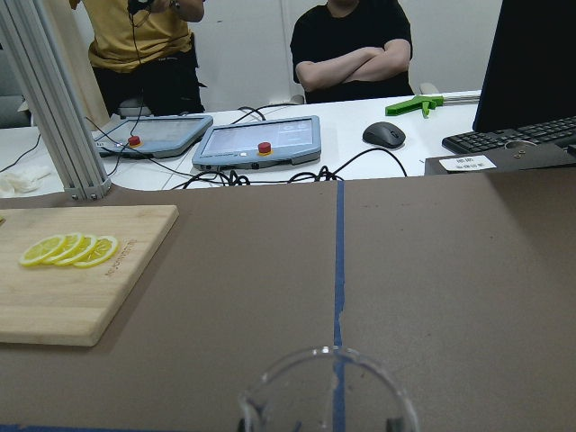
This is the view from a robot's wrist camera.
Operator: Q: distance between the spot at pixel (423, 199) and the spot at pixel (5, 259) (centimetres)?
Robot: 54.6
Operator: How far off is the spot at pixel (318, 88) from whoever took this picture (centimetres)?
Robot: 158.8
Operator: Tell me the distance from the viewpoint to the spot at pixel (250, 135). [centimetres]
Robot: 103.1
Operator: Any idea how far the spot at pixel (314, 309) is from the spot at pixel (42, 238) (centimetres)?
Robot: 38.7
Operator: For this photo, is the spot at pixel (337, 417) or the spot at pixel (5, 259) closer to the camera?
Robot: spot at pixel (337, 417)
Operator: How far into the scene is the spot at pixel (42, 238), counting from the camera (centimetres)?
Robot: 55.7
Operator: From this vantage point, how far off is the spot at pixel (423, 199) (centimetres)?
Robot: 56.5
Operator: Is the spot at pixel (314, 309) less than 100 centimetres away from where the picture was taken?
Robot: yes
